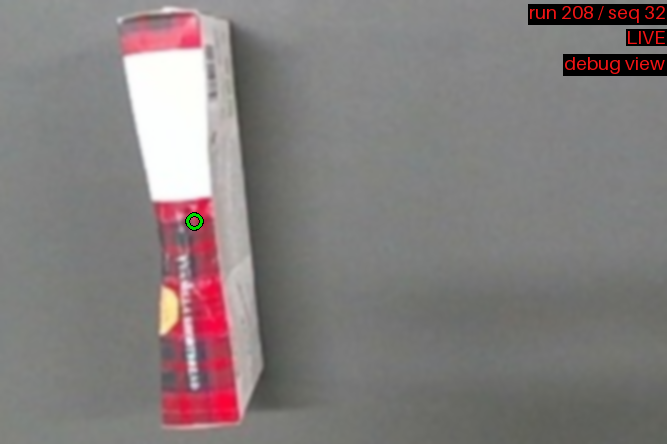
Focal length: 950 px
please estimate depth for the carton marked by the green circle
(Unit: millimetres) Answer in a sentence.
The carton marked by the green circle is at a depth of 479mm.

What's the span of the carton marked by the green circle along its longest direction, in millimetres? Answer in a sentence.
A ruler laid along the carton marked by the green circle would read about 216mm.

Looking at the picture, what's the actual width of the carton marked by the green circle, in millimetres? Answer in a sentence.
Edge to edge, the carton marked by the green circle spans 49mm.

